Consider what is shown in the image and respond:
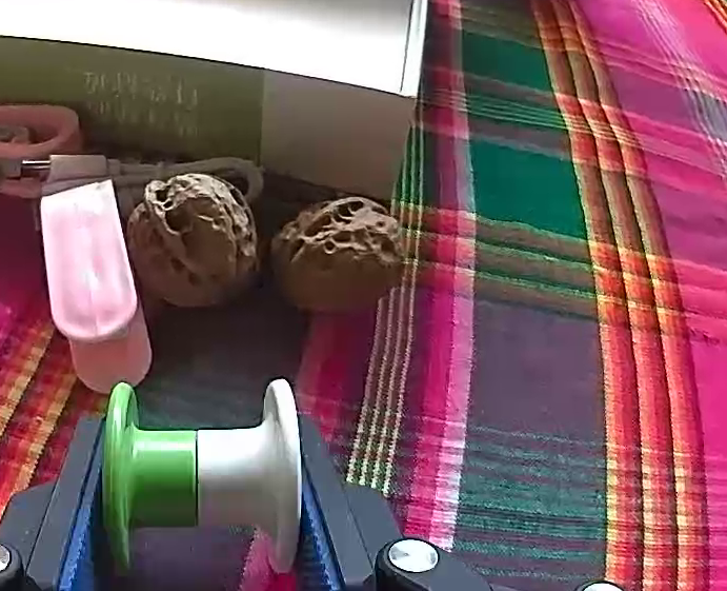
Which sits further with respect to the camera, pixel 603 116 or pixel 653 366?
pixel 603 116

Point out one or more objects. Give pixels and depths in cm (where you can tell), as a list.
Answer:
- pink cable (6, 151)
- pink clip (91, 277): 11.9 cm

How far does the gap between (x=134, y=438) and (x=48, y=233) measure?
56mm

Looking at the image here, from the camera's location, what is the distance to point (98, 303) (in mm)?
116

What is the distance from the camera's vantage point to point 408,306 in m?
0.157

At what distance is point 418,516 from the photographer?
12.5 centimetres

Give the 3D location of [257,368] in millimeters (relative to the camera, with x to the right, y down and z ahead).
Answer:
(-23, 16, 139)

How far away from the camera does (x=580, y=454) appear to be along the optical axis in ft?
0.459

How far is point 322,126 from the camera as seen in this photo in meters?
0.160

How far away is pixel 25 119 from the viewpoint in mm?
155

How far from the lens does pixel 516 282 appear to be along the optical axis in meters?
0.167

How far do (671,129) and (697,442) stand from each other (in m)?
0.134

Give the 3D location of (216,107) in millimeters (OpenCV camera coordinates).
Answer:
(-37, -48, 159)

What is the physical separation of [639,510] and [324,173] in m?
0.117

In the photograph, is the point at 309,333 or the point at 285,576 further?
the point at 309,333

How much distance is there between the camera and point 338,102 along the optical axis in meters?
0.154
